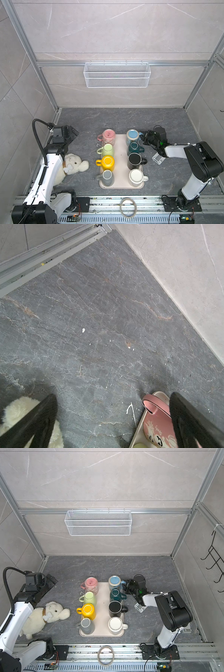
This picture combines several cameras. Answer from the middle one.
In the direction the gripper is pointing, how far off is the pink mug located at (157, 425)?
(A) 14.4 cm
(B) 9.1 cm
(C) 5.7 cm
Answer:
(B) 9.1 cm
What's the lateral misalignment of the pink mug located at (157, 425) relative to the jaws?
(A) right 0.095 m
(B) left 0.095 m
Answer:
(A) right 0.095 m
